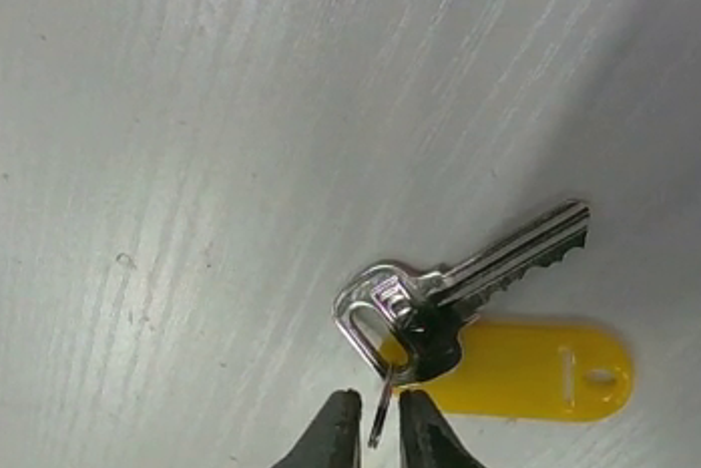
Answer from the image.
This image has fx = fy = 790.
If a printed copy of the photo were rotated by 180 degrees twice, where would the yellow tag at (539, 372) be, left or right?

Right

Sliding the yellow tag at (539, 372) straight sideways in the image until it meets the silver key at (422, 308), which direction would it travel: right or left?

Left

